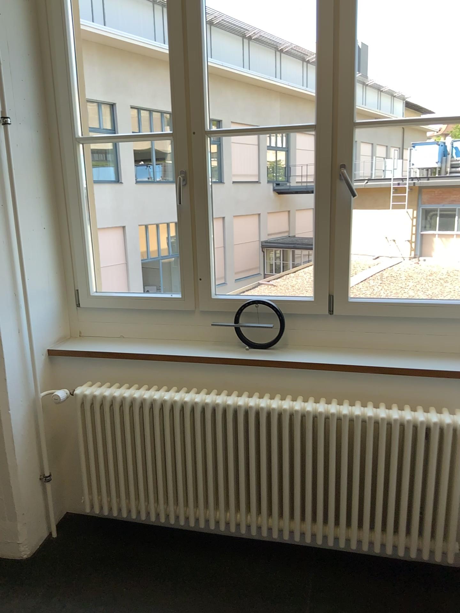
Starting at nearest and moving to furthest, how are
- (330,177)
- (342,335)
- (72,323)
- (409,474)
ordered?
1. (409,474)
2. (330,177)
3. (342,335)
4. (72,323)

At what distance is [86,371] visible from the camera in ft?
7.84

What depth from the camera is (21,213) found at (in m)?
2.09

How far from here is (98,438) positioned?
226 cm

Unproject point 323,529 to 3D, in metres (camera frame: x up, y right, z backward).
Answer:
(-0.94, 0.39, -2.09)

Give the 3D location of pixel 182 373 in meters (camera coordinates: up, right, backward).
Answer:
(-0.33, -0.21, -2.26)

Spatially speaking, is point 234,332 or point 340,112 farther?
point 234,332

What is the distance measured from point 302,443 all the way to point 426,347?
0.66m

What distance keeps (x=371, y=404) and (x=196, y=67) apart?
5.10 feet

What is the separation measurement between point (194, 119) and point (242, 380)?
1126 mm

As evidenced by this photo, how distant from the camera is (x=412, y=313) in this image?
2170mm

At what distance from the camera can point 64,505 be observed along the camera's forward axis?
2.41 metres

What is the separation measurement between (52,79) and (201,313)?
1.28m

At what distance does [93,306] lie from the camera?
250cm

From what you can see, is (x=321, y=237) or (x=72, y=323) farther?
(x=72, y=323)

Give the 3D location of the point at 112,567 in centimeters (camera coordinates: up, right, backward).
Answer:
(-115, -50, -219)

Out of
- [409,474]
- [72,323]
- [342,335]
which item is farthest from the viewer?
[72,323]

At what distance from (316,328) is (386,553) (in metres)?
0.96

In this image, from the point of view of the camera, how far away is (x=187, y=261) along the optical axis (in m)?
2.29

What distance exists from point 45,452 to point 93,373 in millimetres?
433

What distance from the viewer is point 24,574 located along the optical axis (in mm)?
2170

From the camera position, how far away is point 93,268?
2.72 meters
